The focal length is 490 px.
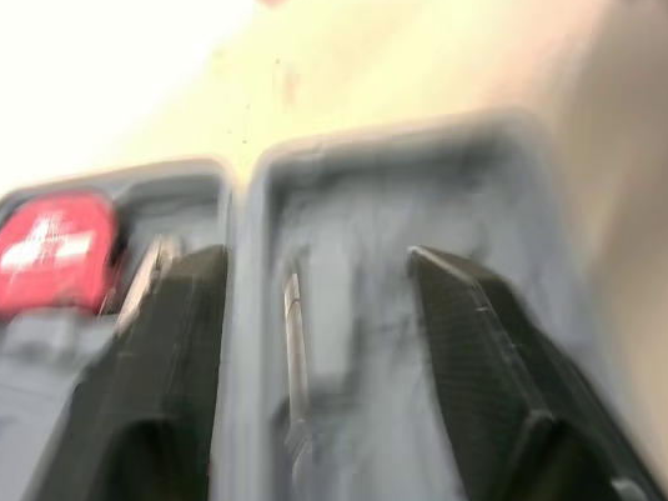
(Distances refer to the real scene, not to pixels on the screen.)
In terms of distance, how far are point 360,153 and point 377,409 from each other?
0.305 ft

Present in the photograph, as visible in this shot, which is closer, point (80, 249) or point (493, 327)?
point (493, 327)

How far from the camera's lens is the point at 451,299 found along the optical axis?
79 mm

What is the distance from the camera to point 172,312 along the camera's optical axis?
0.066 metres

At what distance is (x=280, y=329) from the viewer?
17.3cm

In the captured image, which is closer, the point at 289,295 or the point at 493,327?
the point at 493,327

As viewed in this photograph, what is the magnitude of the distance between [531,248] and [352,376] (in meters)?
0.079

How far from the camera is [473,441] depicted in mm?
71

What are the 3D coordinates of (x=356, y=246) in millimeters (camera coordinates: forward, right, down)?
(189, 8, -2)

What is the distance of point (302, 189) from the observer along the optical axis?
197mm

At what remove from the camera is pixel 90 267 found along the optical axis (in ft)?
0.632

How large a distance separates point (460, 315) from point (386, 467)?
97 mm

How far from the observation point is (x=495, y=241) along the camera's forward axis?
7.21 inches

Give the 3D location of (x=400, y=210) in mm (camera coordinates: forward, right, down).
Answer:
(193, 25, -16)

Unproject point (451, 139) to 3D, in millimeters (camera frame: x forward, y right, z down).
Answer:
(188, 44, -42)

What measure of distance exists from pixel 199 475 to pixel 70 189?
189 millimetres

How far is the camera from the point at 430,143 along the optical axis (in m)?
0.187

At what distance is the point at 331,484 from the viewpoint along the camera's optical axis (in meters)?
0.153

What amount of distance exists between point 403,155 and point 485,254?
4.8cm

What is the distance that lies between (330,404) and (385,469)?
26mm

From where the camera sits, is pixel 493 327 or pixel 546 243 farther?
pixel 546 243
